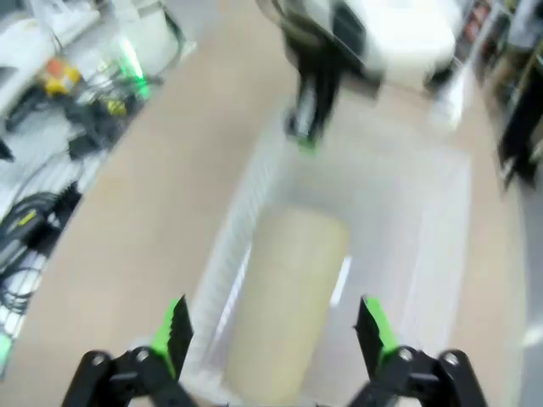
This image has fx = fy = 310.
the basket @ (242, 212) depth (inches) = 14.1
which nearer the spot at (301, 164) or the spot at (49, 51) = spot at (301, 164)
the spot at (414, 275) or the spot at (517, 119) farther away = spot at (517, 119)
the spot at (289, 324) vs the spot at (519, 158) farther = spot at (519, 158)
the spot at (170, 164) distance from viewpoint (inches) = 15.0
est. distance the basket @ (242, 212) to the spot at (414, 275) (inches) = 8.7
